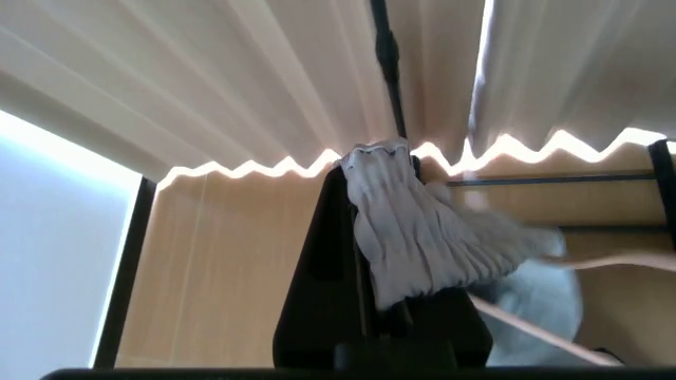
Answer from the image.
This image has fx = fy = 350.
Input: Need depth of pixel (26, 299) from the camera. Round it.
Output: 47 in
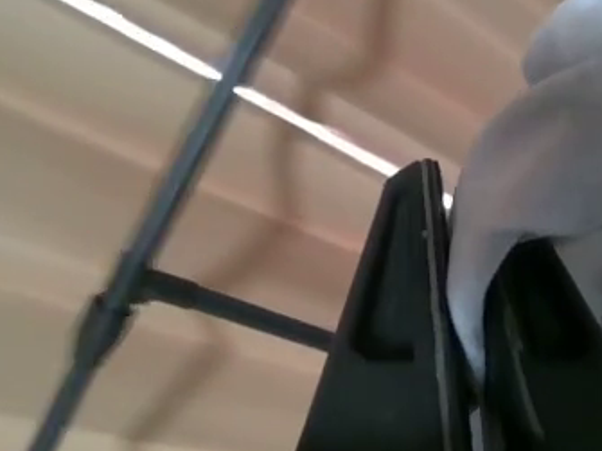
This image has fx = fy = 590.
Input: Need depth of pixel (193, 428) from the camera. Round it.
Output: 28 in
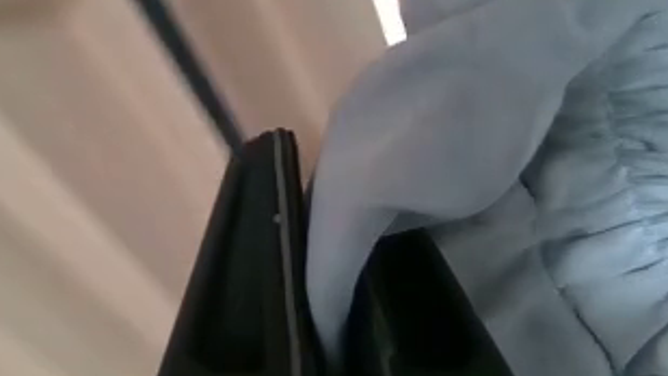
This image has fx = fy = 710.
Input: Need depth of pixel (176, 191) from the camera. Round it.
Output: 33 in
